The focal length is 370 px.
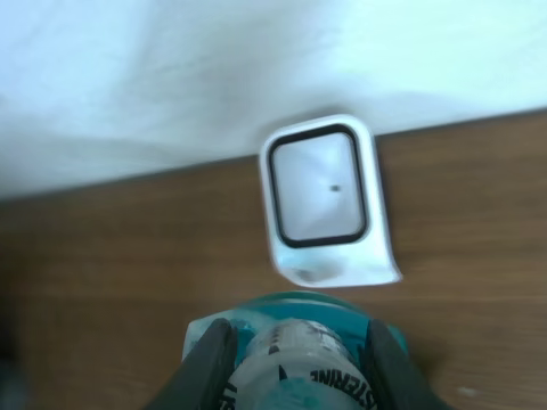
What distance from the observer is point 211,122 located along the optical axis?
352 millimetres

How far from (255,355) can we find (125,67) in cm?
26.7

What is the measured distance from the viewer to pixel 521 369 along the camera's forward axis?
24.1 centimetres

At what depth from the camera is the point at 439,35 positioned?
0.733ft

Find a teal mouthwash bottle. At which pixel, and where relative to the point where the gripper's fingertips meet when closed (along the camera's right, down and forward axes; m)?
(300, 349), offset (0.000, -0.005, -0.018)

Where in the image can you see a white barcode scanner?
(321, 196)

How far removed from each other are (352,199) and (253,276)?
14.6cm

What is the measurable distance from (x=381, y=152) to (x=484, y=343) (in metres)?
0.177

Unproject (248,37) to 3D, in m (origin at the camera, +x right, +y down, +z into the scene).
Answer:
(-0.016, -0.109, 0.240)

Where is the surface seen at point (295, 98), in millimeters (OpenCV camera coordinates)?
(18, -87, 302)

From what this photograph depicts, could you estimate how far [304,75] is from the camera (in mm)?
274

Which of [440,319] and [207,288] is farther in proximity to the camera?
[207,288]

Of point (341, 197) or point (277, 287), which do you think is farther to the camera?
point (277, 287)

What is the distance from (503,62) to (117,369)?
0.457m

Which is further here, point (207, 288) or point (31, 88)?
point (207, 288)

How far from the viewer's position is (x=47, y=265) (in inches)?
20.44

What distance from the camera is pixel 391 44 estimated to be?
0.770 ft

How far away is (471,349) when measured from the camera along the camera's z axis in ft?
0.846

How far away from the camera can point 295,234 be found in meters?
0.278
